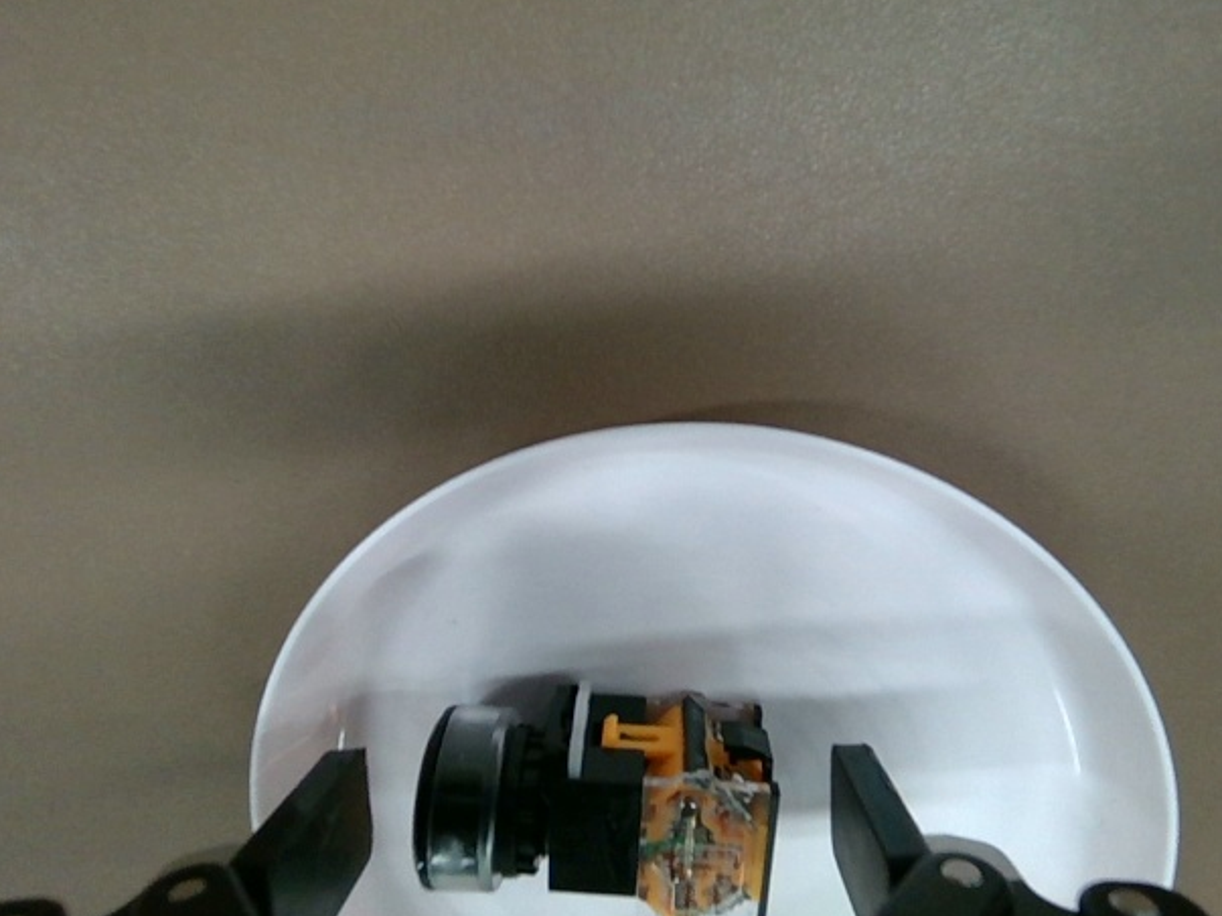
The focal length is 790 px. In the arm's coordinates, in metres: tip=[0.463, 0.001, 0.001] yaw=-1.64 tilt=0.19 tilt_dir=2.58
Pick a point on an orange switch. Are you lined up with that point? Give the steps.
Orange switch: at (604, 807)
Going straight down, the gripper lands at: (599, 760)
Offset right in the image ≈ 0.005 m
Offset up in the image ≈ 0.004 m
Image right, in the arm's axes = (cos(yaw), sin(yaw)) = (cos(-1.64), sin(-1.64)) = (-0.069, -0.998)
Image up, in the arm's axes = (-sin(yaw), cos(yaw)) = (0.998, -0.069)
Move = offset right × image right + offset up × image up = 0.005 × (-0.069, -0.998) + 0.004 × (0.998, -0.069) = (0.004, -0.005) m
Target = tip + move = (0.463, 0.001) + (0.004, -0.005) = (0.467, -0.004) m
Length of the move = √(0.004² + (-0.005)²) = 0.006 m
Lined up (within 0.02 m)? 0.006 < 0.02, so yes
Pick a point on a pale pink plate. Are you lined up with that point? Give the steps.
Pale pink plate: at (708, 493)
Going straight down, the gripper lands at: (599, 760)
Offset right in the image ≈ 0.022 m
Offset up in the image ≈ 0.058 m
Image right, in the arm's axes = (cos(yaw), sin(yaw)) = (cos(-1.64), sin(-1.64)) = (-0.069, -0.998)
Image up, in the arm's axes = (-sin(yaw), cos(yaw)) = (0.998, -0.069)
Move = offset right × image right + offset up × image up = 0.022 × (-0.069, -0.998) + 0.058 × (0.998, -0.069) = (0.056, -0.026) m
Target = tip + move = (0.463, 0.001) + (0.056, -0.026) = (0.519, -0.025) m
Length of the move = √(0.056² + (-0.026)²) = 0.062 m
Lined up (within 0.02 m)? 0.062 ≥ 0.02, so no
